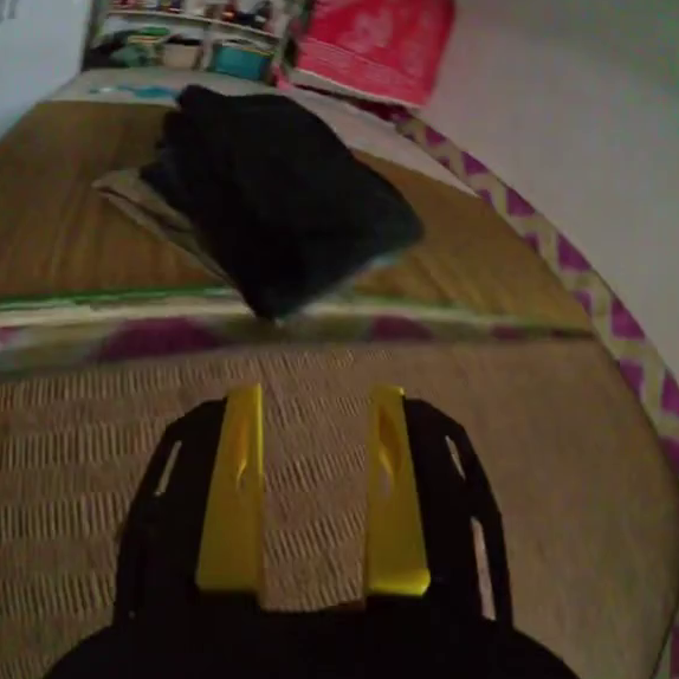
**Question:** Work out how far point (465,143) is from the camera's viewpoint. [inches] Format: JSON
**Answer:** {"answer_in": 69.9}

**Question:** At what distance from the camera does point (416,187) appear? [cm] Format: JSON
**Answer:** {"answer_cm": 120.9}

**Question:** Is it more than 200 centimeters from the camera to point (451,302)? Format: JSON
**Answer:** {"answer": false}

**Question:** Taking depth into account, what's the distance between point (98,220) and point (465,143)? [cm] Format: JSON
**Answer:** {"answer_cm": 200.0}

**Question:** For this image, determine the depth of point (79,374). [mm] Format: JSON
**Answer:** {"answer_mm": 302}

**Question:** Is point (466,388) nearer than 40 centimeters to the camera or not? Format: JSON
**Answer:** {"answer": false}

